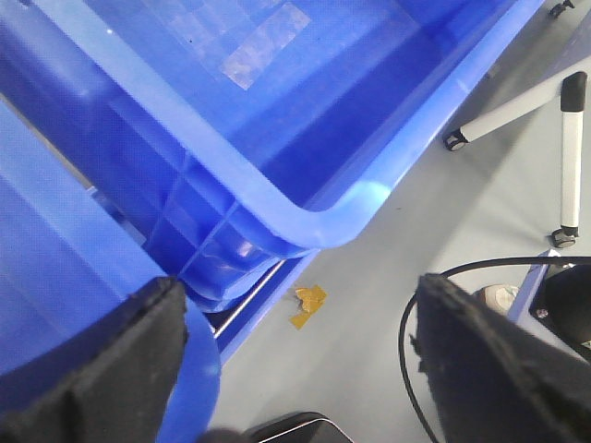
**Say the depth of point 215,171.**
6.6 inches.

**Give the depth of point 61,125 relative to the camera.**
8.2 inches.

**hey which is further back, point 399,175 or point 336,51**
Point 336,51.

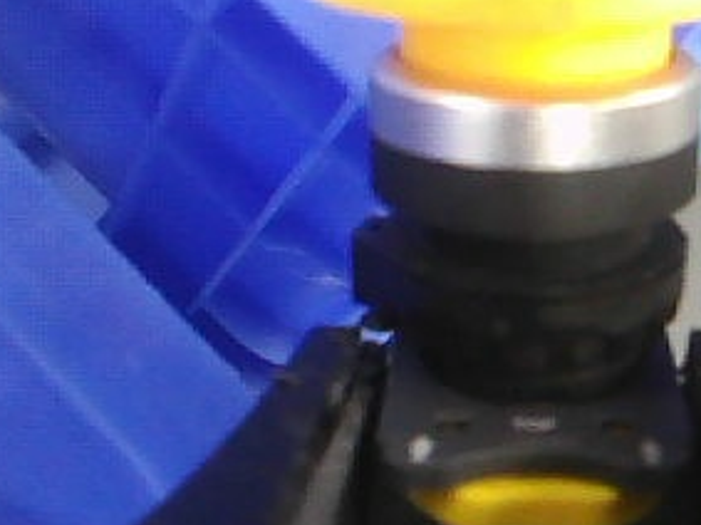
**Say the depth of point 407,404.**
4.2 inches.

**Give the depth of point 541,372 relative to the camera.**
4.0 inches.

